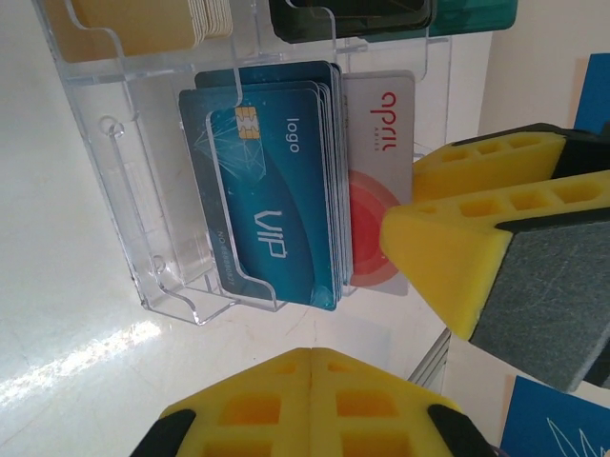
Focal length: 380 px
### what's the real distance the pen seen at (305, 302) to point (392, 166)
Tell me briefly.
The camera can't see the pen from here.

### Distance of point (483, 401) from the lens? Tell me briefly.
I'd say 735 millimetres.

